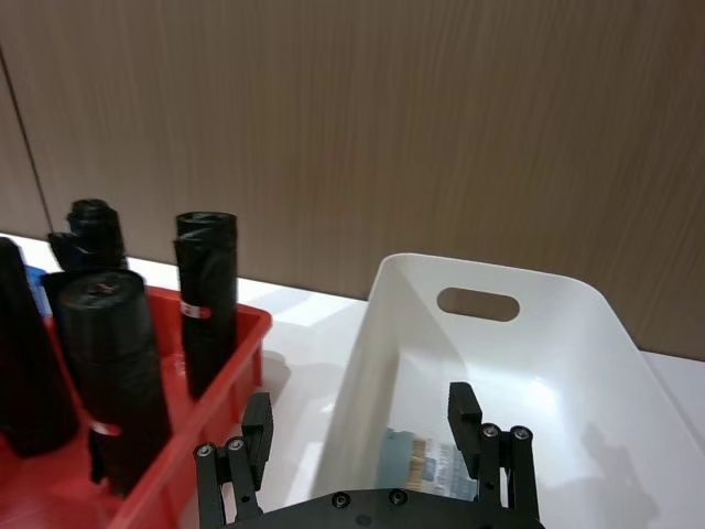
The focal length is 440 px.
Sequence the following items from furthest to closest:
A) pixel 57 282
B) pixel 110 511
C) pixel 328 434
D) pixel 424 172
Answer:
1. pixel 424 172
2. pixel 110 511
3. pixel 57 282
4. pixel 328 434

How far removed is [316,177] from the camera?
1.624 feet

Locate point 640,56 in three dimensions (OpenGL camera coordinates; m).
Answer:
(0.253, 0.182, -0.375)

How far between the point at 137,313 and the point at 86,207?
0.161 metres

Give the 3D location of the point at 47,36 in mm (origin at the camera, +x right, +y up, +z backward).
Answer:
(-349, 264, -496)

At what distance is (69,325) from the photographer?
0.228 m

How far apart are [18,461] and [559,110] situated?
53.5cm

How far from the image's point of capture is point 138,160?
0.539 metres

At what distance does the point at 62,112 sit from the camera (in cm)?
53.4

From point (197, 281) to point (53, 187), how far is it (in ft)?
1.311

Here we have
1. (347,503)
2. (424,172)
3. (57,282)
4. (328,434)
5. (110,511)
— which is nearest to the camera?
(347,503)

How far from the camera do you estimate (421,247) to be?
1.646ft

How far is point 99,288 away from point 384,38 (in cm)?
34.0

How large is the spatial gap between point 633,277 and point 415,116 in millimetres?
286

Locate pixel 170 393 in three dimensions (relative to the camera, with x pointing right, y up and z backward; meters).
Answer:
(-0.161, -0.115, -0.384)

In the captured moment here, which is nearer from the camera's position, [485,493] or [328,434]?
[485,493]

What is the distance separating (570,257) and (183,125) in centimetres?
46.0

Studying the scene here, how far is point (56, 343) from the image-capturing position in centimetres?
34.5

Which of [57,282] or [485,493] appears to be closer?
[485,493]

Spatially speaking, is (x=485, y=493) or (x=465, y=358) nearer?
(x=485, y=493)

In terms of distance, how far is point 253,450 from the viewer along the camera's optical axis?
0.139 m

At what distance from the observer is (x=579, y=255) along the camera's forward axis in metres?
0.460

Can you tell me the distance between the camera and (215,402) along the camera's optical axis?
29.4 centimetres
